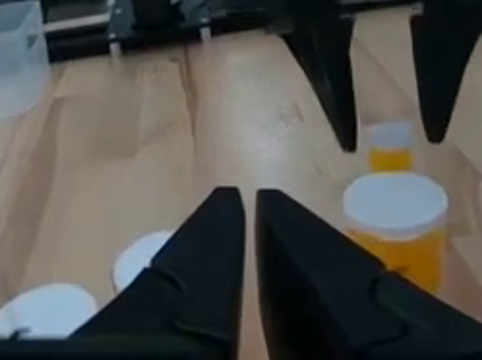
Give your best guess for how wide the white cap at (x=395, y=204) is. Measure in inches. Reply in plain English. I'd put it at 1.8 inches.
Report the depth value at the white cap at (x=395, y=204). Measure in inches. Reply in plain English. Roughly 11.3 inches.
